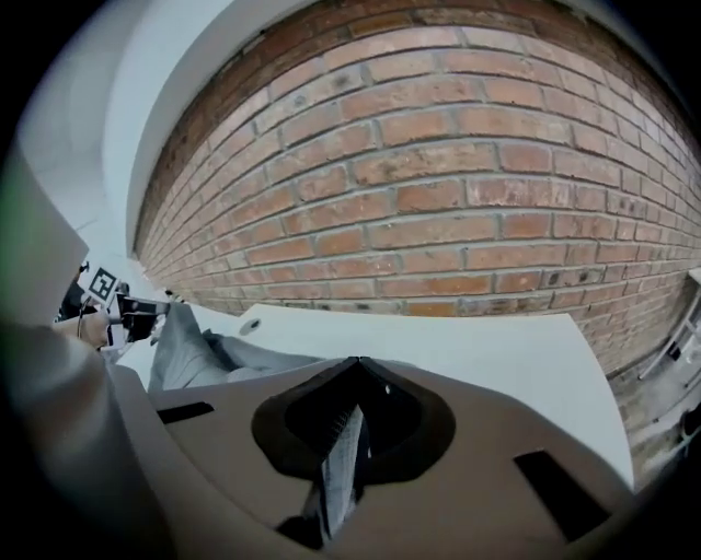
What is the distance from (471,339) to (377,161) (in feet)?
1.067

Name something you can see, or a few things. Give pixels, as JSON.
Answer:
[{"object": "garment", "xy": [192, 357]}]

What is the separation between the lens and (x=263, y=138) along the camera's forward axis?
25.3 cm

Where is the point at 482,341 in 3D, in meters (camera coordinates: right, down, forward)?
(0.190, 0.097, 0.213)

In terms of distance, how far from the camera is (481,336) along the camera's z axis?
0.222 meters

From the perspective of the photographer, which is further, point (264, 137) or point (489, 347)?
point (264, 137)

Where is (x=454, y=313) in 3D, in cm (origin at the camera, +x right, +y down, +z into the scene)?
(21.4, 7.7, 34.2)

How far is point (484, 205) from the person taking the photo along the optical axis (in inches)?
8.79

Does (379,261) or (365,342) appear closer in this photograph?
(365,342)

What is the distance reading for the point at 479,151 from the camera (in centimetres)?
18.5

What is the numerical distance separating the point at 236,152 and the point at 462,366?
0.610m

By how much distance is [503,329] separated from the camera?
0.216 m

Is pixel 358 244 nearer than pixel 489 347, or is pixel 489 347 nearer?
pixel 489 347

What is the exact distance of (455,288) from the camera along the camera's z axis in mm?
312

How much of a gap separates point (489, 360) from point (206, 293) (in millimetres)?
1051

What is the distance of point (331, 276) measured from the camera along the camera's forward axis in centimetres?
38.1

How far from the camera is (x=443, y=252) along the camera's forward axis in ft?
0.934

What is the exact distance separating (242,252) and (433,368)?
540 millimetres
